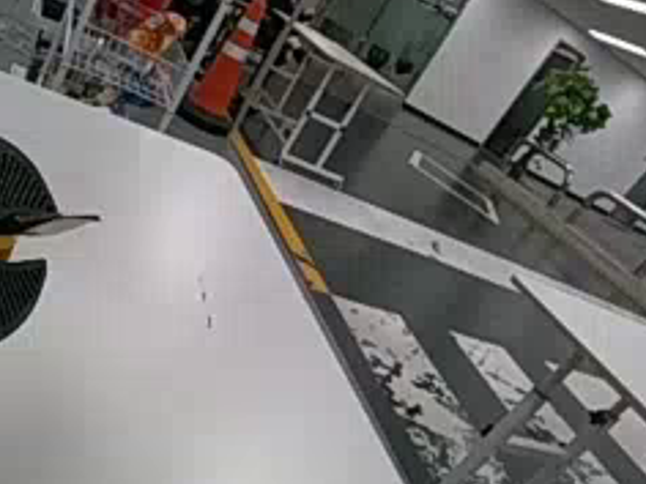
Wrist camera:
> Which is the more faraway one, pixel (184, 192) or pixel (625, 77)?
pixel (625, 77)
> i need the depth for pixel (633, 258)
6.67 meters
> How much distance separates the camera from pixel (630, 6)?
5.92 meters
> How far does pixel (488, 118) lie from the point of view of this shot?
6.33 meters
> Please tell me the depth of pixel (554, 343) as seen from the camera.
3.66 meters
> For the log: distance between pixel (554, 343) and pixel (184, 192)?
3.36 meters
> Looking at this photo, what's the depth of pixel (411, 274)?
3.31 meters
